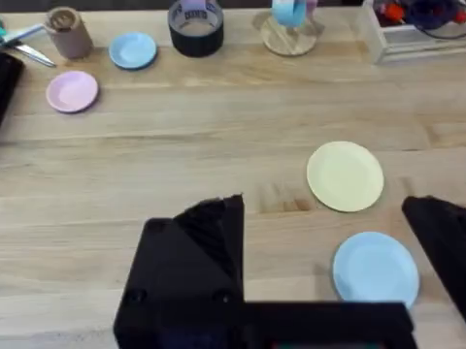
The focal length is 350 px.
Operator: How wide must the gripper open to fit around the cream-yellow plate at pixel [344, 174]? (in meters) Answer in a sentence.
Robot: The cream-yellow plate at pixel [344, 174] is approximately 0.118 m in width.
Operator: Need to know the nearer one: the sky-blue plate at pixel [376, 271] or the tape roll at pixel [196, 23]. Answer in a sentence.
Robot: Of the sky-blue plate at pixel [376, 271] and the tape roll at pixel [196, 23], nearest the camera position is the sky-blue plate.
